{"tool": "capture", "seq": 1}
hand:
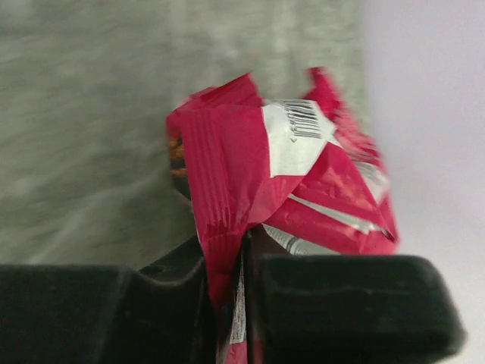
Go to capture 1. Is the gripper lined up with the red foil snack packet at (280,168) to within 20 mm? nope
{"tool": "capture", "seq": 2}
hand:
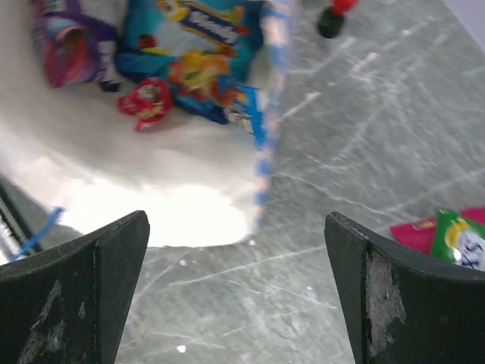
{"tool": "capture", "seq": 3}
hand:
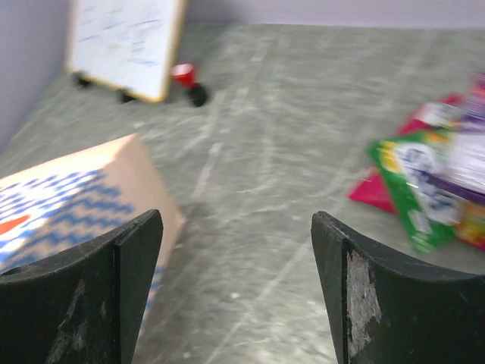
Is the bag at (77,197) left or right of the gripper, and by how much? The lateral shift required before the jaws line up with the bag at (77,197) is 152 mm left.
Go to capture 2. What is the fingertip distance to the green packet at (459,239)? From the end effector fingertips to the green packet at (459,239) it is 351 mm.
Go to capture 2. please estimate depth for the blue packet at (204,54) From where the picture was taken, the blue packet at (204,54) is about 372 mm away.
